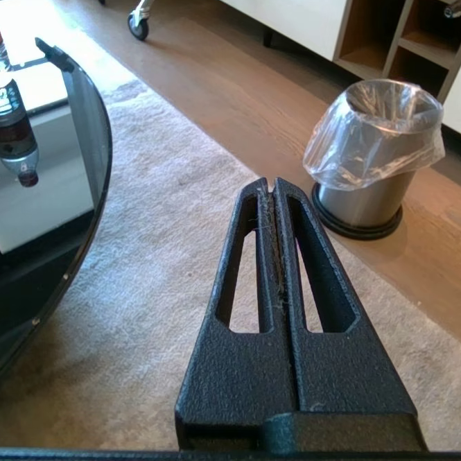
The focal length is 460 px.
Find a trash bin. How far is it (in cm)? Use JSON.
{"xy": [374, 143], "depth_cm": 86.1}
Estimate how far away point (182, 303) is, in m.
0.924
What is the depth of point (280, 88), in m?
1.504
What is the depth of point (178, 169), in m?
1.191
